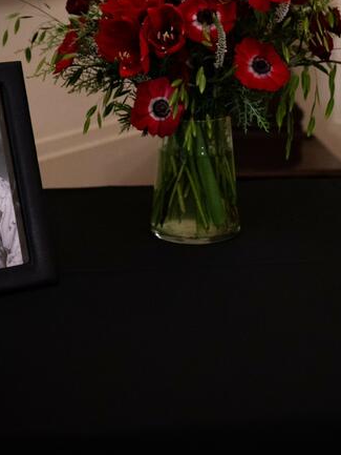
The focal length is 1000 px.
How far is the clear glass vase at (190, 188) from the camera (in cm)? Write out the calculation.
Opposite edges: (194, 120), (194, 244)
Real size ≈ 19.8 cm
Size in pixels = 244 - 120 = 124 px
Distance = focal length * real size / size in pixels = 1000 * 19.8 / 124 = 159.7 cm
